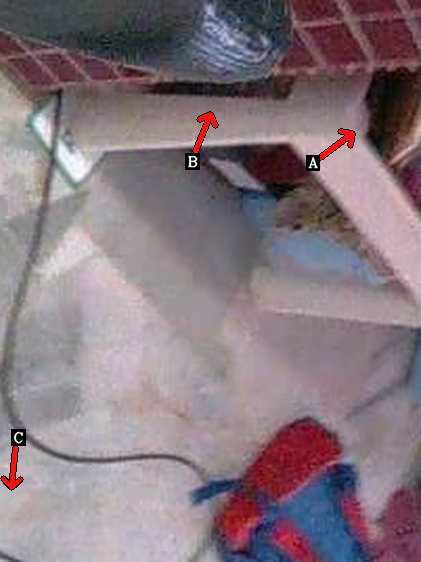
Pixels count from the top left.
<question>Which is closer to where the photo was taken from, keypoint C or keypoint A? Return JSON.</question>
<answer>{"value": "keypoint A"}</answer>
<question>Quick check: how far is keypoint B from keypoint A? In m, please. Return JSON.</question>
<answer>{"value_m": 0.163}</answer>
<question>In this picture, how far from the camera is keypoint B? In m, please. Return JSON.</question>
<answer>{"value_m": 0.864}</answer>
